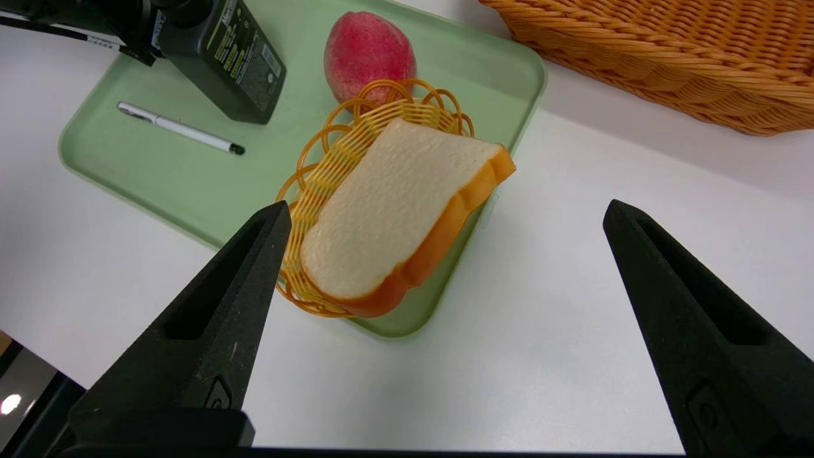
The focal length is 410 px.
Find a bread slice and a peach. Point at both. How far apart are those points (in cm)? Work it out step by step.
Bread slice: pixel (428, 173), depth ≈ 25.6 cm
Peach: pixel (369, 49), depth ≈ 29.3 cm
Gap across the image ≈ 10.2 cm
Depth gap = 29.3 − 25.6 = 3.7 cm
Straight-line distance = √(gap across the image² + depth gap²) = √(10.2² + 3.7²) = 10.9 cm
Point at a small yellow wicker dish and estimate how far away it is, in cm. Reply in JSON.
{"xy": [343, 138], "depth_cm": 30.4}
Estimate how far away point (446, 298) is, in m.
0.310
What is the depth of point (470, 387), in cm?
29.2
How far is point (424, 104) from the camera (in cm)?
31.0
